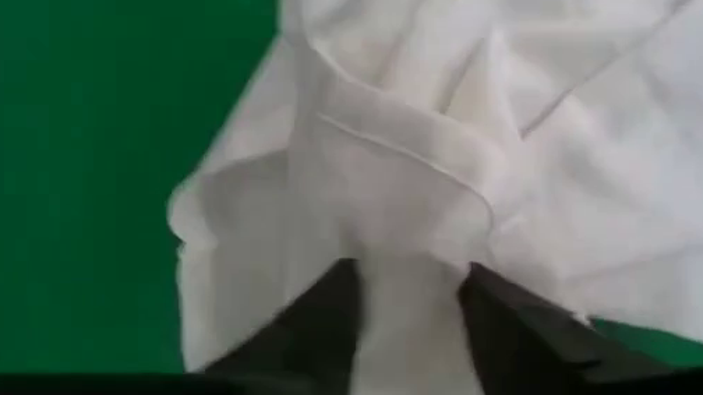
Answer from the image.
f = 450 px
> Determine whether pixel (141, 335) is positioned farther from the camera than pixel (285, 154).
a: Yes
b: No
a
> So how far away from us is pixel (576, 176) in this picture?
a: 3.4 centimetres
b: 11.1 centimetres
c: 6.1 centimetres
b
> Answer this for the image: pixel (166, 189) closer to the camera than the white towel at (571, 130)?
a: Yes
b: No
b
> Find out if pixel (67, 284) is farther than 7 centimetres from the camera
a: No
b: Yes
b
